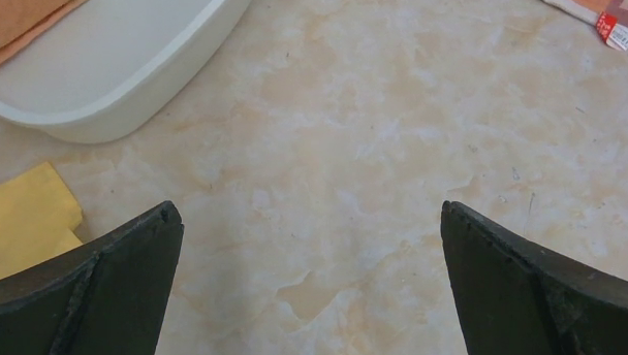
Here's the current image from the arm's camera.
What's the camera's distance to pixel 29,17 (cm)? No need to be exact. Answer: 37
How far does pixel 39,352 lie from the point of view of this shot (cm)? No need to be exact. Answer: 7
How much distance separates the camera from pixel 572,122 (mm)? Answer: 374
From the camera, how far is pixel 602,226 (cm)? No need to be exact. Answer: 34
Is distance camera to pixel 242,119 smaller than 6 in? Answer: Nope.
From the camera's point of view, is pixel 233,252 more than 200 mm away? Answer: Yep.
